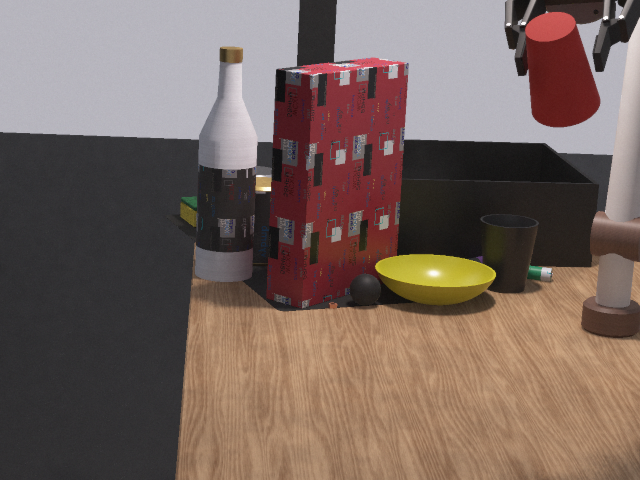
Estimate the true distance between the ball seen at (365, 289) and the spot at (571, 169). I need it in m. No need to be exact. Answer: Around 0.5 m.
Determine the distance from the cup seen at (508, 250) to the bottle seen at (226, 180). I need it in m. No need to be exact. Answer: It's about 0.4 m.
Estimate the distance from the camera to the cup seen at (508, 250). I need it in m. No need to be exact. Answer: I'd estimate 2.0 m.
